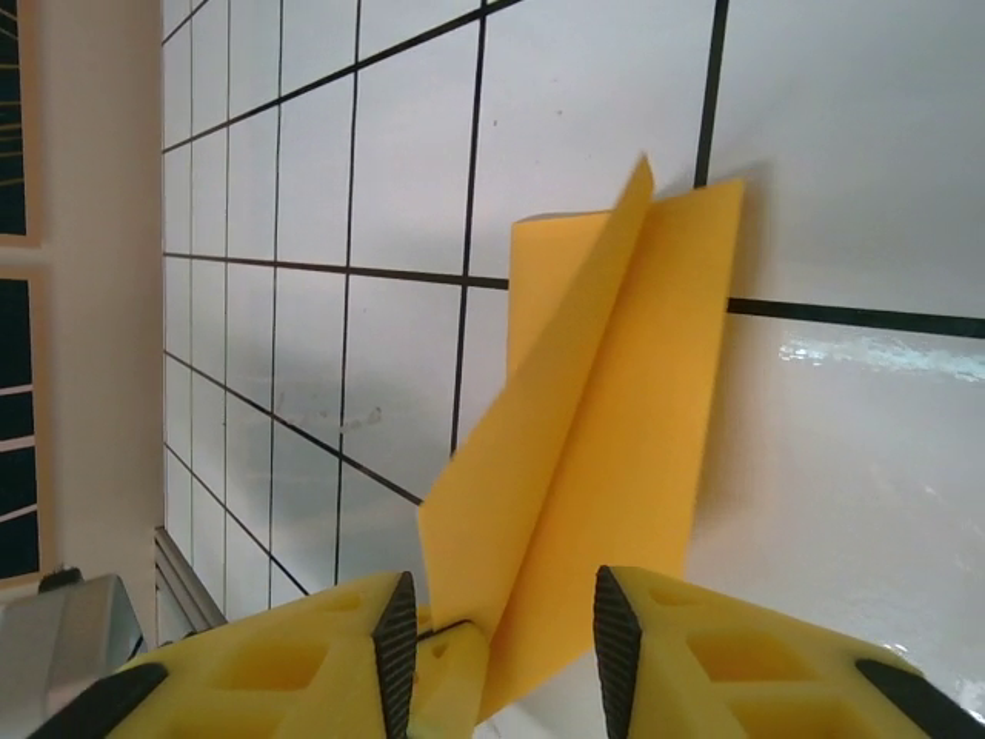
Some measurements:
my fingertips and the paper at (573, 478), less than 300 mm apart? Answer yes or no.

Yes

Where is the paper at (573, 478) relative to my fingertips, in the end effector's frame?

Right: 24 mm; down: 44 mm; forward: 92 mm

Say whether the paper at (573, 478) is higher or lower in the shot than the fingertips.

Higher

